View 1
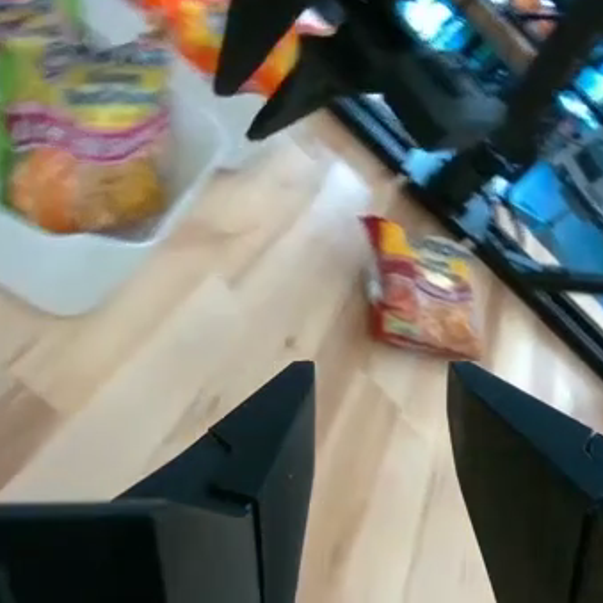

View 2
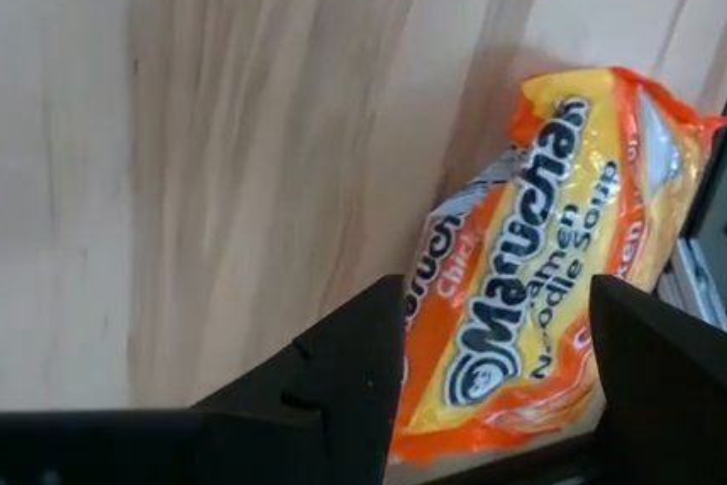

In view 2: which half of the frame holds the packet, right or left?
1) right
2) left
1)
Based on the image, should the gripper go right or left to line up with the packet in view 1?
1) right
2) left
1)
